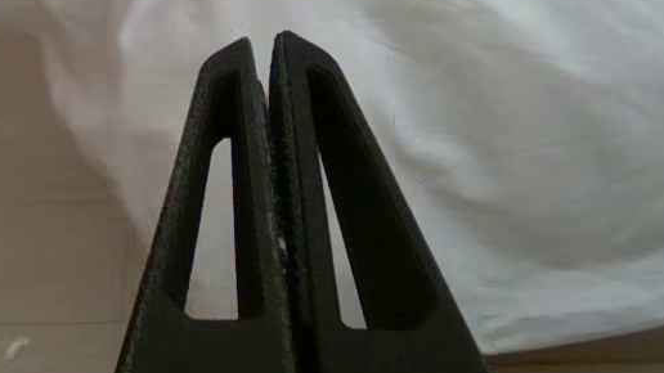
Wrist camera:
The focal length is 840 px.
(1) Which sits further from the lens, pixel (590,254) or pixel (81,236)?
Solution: pixel (81,236)
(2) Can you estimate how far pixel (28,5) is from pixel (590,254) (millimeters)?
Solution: 429
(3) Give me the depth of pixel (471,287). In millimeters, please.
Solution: 598
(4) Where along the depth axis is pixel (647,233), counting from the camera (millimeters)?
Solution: 587
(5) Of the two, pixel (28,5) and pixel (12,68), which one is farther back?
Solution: pixel (12,68)
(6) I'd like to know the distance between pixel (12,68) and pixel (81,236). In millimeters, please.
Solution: 404
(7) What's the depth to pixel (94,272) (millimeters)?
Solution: 986
